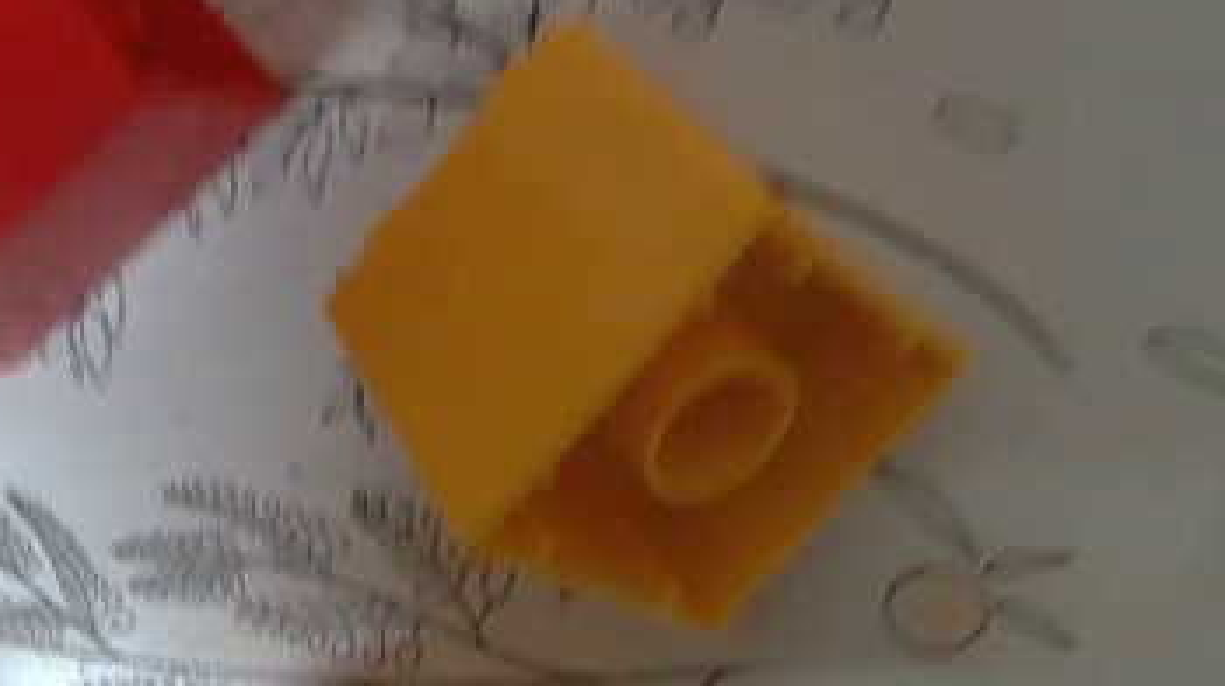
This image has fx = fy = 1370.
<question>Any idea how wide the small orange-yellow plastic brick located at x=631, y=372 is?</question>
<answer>0.041 meters.</answer>
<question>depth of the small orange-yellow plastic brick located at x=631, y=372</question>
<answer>0.090 meters.</answer>
